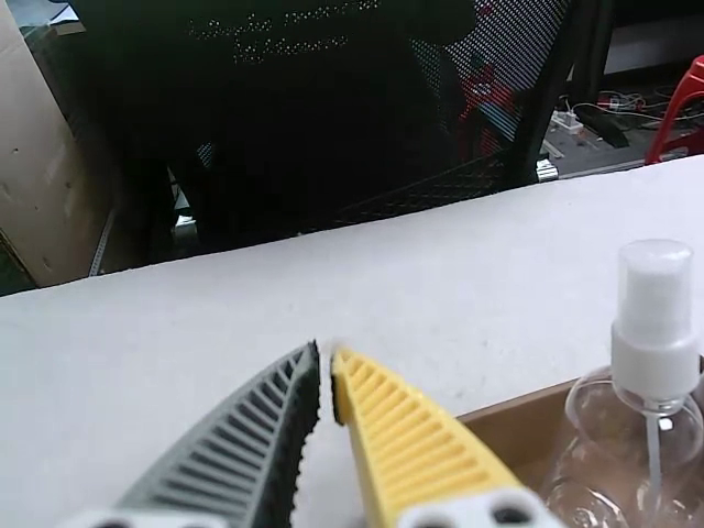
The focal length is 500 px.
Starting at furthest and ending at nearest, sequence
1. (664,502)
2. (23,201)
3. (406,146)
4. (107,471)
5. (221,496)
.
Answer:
(23,201) → (406,146) → (107,471) → (664,502) → (221,496)

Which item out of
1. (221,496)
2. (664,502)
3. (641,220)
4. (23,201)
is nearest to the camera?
(221,496)

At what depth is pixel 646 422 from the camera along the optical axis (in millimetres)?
161

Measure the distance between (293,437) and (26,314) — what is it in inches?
16.14

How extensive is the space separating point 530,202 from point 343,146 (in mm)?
254

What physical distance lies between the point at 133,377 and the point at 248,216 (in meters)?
0.373

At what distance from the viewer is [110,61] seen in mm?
501

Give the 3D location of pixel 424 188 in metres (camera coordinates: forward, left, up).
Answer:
(0.694, -0.099, 0.108)

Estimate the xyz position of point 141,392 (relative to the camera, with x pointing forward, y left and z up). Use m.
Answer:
(0.337, 0.143, -0.086)

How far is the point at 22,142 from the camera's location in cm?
137.0

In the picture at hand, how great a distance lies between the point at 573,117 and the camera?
7.211 feet

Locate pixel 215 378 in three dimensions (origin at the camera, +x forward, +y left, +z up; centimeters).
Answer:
(33.7, 9.4, -7.7)

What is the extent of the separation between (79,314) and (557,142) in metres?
2.031

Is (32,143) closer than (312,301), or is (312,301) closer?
(312,301)

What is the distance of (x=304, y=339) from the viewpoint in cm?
35.5

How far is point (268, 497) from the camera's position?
8.4 cm

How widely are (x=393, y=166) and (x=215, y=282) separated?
1.059ft

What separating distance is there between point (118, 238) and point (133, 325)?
1582 millimetres

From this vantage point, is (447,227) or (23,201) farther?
(23,201)

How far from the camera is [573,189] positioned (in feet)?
1.509

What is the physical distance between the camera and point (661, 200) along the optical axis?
1.420 feet

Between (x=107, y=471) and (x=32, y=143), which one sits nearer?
(x=107, y=471)

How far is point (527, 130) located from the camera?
2.140 feet
